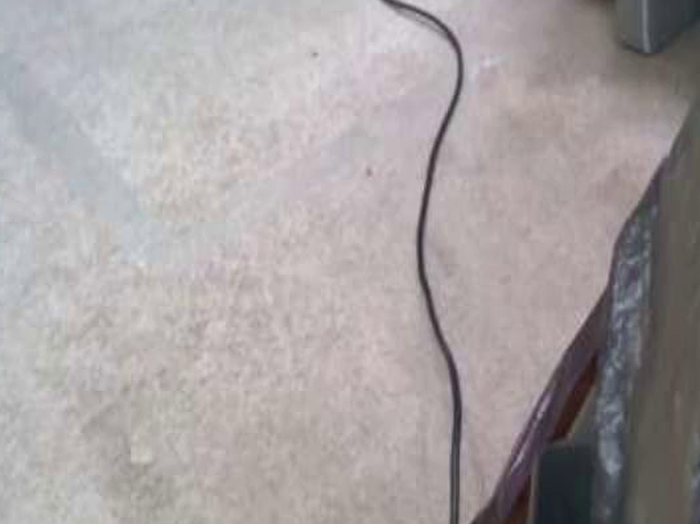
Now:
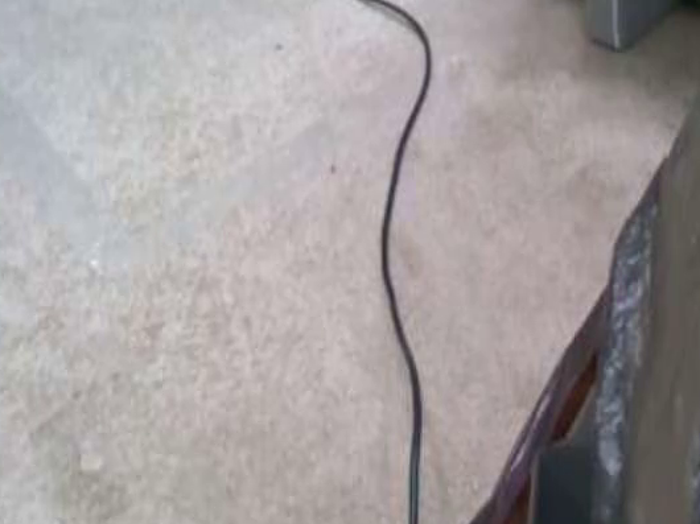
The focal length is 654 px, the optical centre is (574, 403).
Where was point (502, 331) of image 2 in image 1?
[536, 330]
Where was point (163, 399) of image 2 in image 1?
[208, 394]
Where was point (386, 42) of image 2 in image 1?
[418, 49]
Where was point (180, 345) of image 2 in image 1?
[223, 343]
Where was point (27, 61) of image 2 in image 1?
[74, 71]
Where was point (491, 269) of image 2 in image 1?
[525, 270]
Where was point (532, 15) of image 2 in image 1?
[562, 20]
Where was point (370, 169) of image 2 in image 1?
[405, 172]
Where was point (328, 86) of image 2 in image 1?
[362, 92]
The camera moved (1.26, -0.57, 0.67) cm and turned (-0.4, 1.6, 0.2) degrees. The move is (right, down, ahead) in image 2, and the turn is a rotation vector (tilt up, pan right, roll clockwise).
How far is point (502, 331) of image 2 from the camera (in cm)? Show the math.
In image 1: (536, 330)
Lens distortion: small, but non-square pixels can throw off triangulation
Estimated depth ≈ 55.5 cm
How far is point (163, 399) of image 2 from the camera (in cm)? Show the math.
In image 1: (208, 394)
Lens distortion: small
Corrected for the turn = (208, 394) rotated by (0.4, -1.6, -0.2) degrees = (184, 391)
Parallax in x = 184 - 163 = 21 px
Pixels from centre = 184 - 574 = -390 px
Depth = (focal length * move right - pixels from centre * move ahead) / parallax = (654 * 1.26 - (-390) * 0.67) / 21 = (824.04 - (-261.3)) / 21 = 1085.34 / 21 = 51.7 cm
